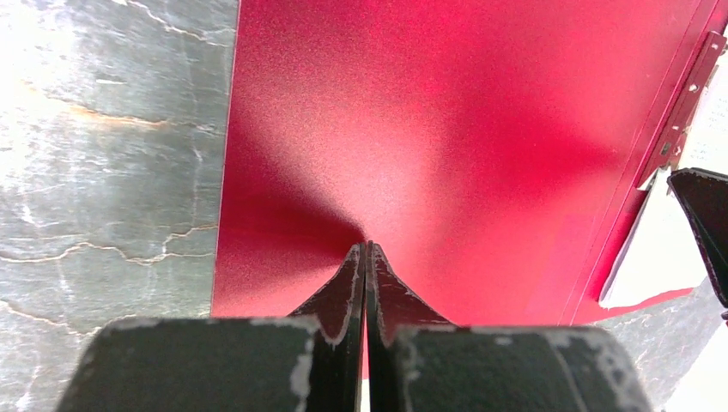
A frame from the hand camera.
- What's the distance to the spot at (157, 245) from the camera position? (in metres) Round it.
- That's 0.11 m.
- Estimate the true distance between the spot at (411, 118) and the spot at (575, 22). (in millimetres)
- It comes to 91 mm.
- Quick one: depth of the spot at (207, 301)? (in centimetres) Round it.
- Its depth is about 13 cm.
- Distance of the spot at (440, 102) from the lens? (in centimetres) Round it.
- Roughly 14 cm from the viewpoint.
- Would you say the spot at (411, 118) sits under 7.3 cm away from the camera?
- no
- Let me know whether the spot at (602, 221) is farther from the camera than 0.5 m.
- no
